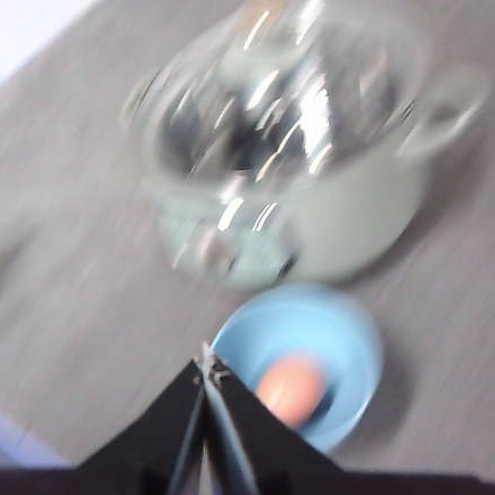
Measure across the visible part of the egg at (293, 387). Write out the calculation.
Physical size ≈ 4.3 cm
Opposite edges: (272, 365), (315, 409)
Size in pixels = √((315 − 272)² + (409 − 365)²) = 62 px
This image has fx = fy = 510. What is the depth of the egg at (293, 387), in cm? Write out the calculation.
Distance from the camera = focal length × physical size ÷ size in pixels = 510 × 4.3 ÷ 62 = 35.4 cm
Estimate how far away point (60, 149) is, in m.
0.73
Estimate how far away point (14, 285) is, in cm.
57.4
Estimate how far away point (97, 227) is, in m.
0.60
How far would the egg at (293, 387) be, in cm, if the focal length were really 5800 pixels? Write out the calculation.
Distance from the camera = focal length × physical size ÷ size in pixels = 5800 × 4.3 ÷ 62 = 402.3 cm
